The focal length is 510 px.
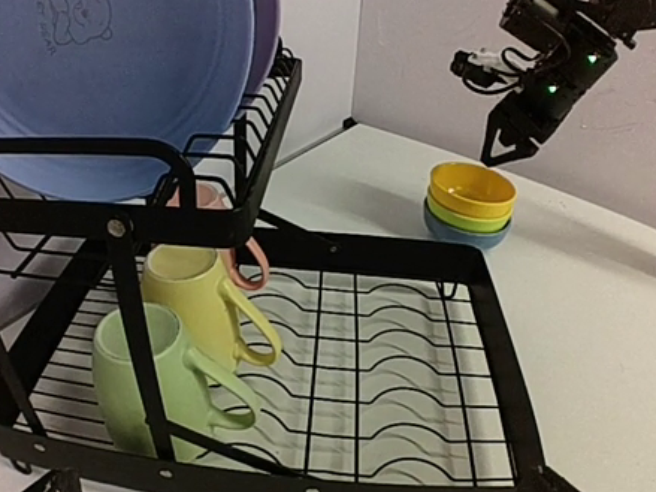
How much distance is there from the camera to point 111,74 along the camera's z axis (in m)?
0.238

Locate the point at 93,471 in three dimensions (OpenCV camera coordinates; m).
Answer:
(-0.165, 0.161, 0.311)

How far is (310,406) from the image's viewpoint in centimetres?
40.4

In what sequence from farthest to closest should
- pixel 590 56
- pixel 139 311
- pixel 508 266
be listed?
pixel 508 266 → pixel 590 56 → pixel 139 311

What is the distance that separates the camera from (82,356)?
43.4cm

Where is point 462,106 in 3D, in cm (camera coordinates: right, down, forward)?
(24.7, -25.2, 88.6)

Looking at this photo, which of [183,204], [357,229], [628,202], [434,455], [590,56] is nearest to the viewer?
[183,204]

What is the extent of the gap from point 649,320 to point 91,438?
619 millimetres

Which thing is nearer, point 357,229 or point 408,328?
point 408,328

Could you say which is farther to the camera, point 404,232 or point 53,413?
point 404,232

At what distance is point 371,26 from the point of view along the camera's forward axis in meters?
0.903

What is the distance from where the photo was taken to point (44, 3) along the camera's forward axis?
0.703ft

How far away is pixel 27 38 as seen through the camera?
22.5 centimetres

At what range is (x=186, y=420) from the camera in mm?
317

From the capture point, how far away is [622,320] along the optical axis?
540 mm

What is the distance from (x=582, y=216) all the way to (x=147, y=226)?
2.393ft

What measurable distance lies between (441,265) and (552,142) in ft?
1.473

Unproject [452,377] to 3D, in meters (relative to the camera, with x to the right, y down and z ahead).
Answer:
(0.116, 0.121, 0.453)

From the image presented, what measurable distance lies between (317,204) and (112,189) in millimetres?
468

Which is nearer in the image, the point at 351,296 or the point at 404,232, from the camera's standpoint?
the point at 351,296

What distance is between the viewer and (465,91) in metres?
0.869

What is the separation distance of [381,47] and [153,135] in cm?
76.2

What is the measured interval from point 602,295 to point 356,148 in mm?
480
